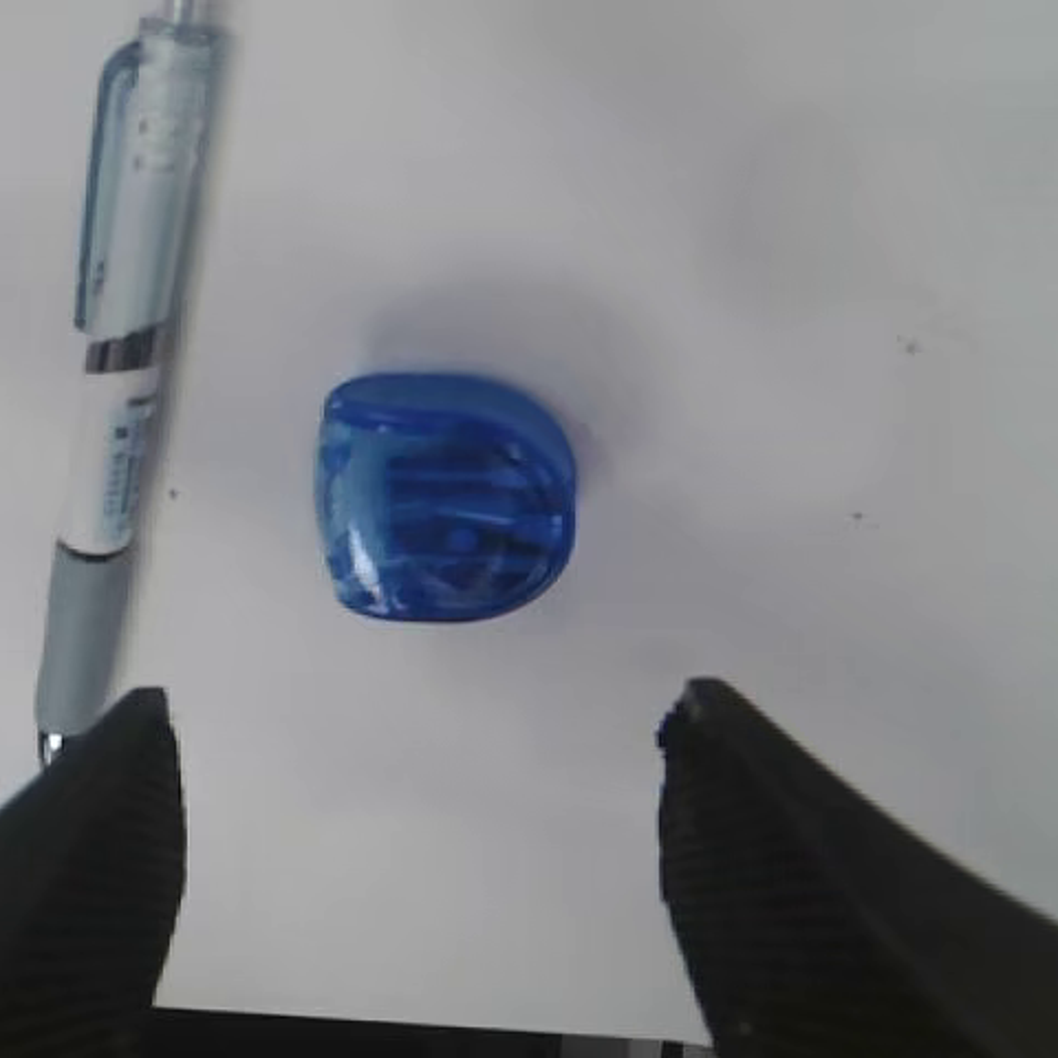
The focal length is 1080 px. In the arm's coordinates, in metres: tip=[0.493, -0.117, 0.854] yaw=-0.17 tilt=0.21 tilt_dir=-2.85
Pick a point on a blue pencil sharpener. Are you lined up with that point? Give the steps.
Blue pencil sharpener: pixel (448, 474)
Spot straight below the gripper: (467, 512)
Offset right in the image ≈ -0.003 m
Offset up in the image ≈ 0.006 m
Image right, in the arm's axes = (cos(yaw), sin(yaw)) = (cos(-0.17), sin(-0.17)) = (0.986, -0.169)
Image up, in the arm's axes = (-sin(yaw), cos(yaw)) = (0.169, 0.986)
Move = offset right × image right + offset up × image up = -0.003 × (0.986, -0.169) + 0.006 × (0.169, 0.986) = (-0.002, 0.006) m
Goal = tip + move = (0.493, -0.117) + (-0.002, 0.006) = (0.491, -0.111) m
Length of the move = √((-0.002)² + 0.006²) = 0.006 m
Lined up (within 0.02 m)? 0.006 < 0.02, so yes
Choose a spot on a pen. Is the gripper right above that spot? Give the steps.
Pen: pixel (153, 93)
Spot straight below the gripper: (467, 512)
Offset right in the image ≈ -0.047 m
Offset up in the image ≈ 0.054 m
Image right, in the arm's axes = (cos(yaw), sin(yaw)) = (cos(-0.17), sin(-0.17)) = (0.986, -0.169)
Image up, in the arm's axes = (-sin(yaw), cos(yaw)) = (0.169, 0.986)
Move = offset right × image right + offset up × image up = -0.047 × (0.986, -0.169) + 0.054 × (0.169, 0.986) = (-0.037, 0.061) m
Goal = tip + move = (0.493, -0.117) + (-0.037, 0.061) = (0.456, -0.056) m
Length of the move = √((-0.037)² + 0.061²) = 0.071 m
Lined up (within 0.02 m)? 0.071 ≥ 0.02, so no
